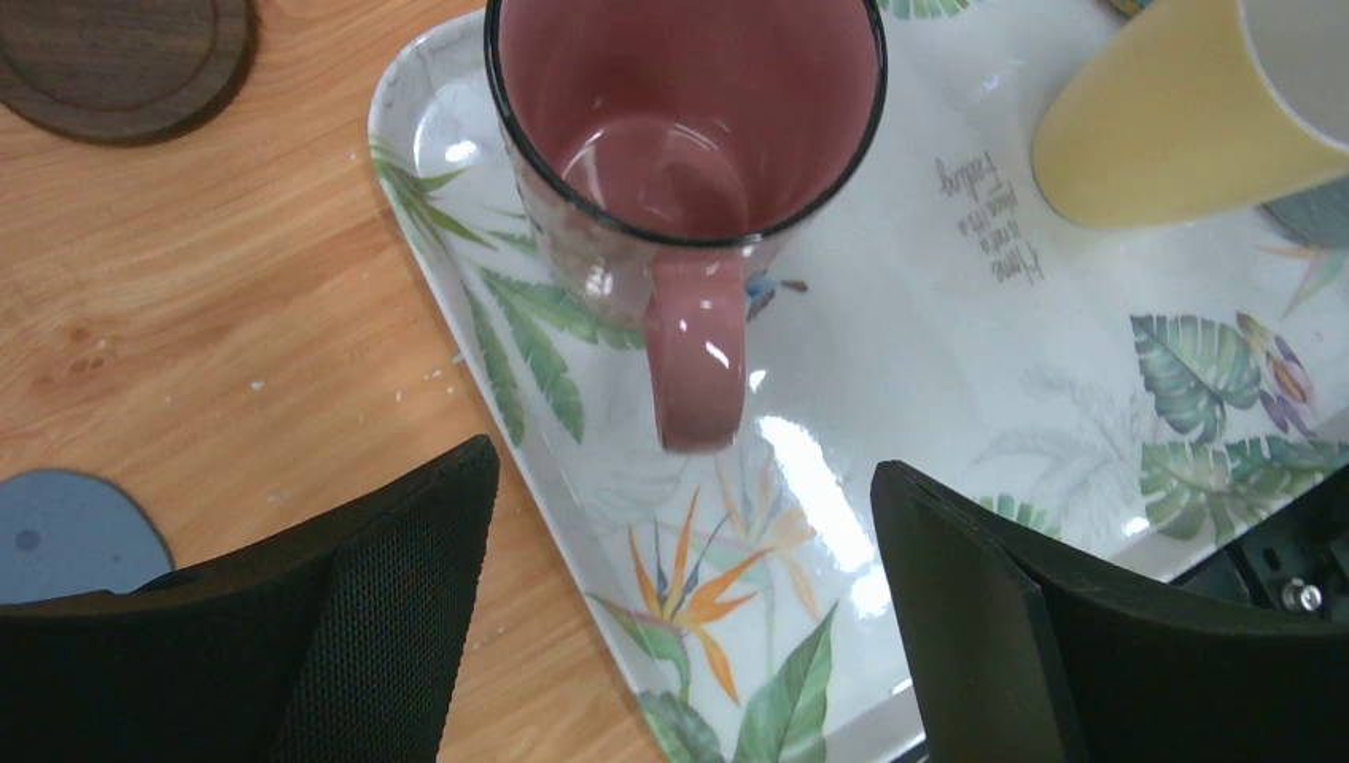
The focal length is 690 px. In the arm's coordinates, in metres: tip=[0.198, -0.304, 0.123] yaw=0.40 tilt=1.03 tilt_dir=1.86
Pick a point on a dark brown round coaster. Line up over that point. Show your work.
Dark brown round coaster: pixel (124, 70)
Where the gripper would land: (635, 480)
Offset right in the image ≈ -0.182 m
Offset up in the image ≈ 0.135 m
Image right, in the arm's axes = (cos(yaw), sin(yaw)) = (cos(0.40), sin(0.40)) = (0.921, 0.389)
Image up, in the arm's axes = (-sin(yaw), cos(yaw)) = (-0.389, 0.921)
Move = offset right × image right + offset up × image up = -0.182 × (0.921, 0.389) + 0.135 × (-0.389, 0.921) = (-0.220, 0.054) m
Target = tip + move = (0.198, -0.304) + (-0.220, 0.054) = (-0.022, -0.250) m
Length of the move = √((-0.220)² + 0.054²) = 0.227 m
Lined up to begin with (within 0.02 m)? 0.227 ≥ 0.02, so no
